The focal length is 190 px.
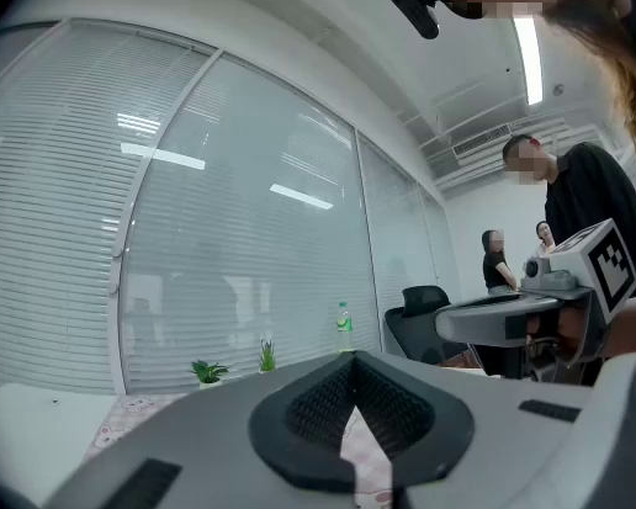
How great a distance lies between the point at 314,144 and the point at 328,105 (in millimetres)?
519

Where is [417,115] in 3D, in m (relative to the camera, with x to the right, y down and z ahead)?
(1.431, -2.166, 2.175)

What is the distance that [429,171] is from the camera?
263.3 cm

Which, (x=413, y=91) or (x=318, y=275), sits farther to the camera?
(x=413, y=91)

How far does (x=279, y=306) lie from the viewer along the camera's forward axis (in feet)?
2.27

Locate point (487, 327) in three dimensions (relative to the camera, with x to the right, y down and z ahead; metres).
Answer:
(0.099, 0.045, 0.079)

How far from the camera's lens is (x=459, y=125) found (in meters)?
1.88

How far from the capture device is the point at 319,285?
82.4cm

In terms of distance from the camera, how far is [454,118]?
6.610 feet

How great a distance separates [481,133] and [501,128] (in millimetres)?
328

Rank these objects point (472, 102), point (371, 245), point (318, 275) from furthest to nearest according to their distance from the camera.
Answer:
point (472, 102) → point (371, 245) → point (318, 275)

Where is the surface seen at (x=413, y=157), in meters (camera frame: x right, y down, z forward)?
(1.324, -1.419, 2.245)

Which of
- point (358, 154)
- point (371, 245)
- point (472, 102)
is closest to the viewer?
point (371, 245)

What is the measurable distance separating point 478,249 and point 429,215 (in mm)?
1124

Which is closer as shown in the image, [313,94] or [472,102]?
[313,94]

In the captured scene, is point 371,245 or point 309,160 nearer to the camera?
point 309,160

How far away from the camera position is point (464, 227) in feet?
7.93

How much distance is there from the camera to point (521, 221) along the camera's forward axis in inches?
67.31

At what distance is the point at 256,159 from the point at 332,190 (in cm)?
43.3

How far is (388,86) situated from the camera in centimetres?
188.8

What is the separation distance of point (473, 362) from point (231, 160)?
5.095 feet

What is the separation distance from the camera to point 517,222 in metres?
1.77

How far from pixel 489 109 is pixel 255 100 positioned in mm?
3022
